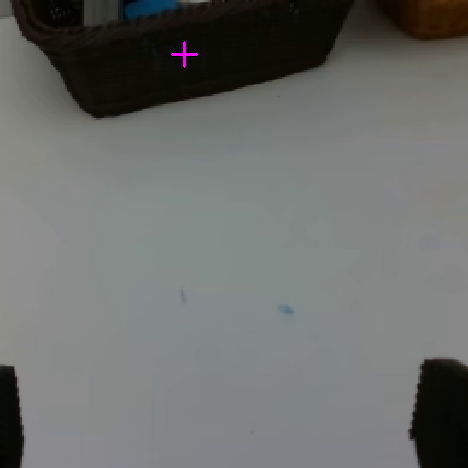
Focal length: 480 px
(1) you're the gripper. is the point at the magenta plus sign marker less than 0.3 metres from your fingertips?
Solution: nope
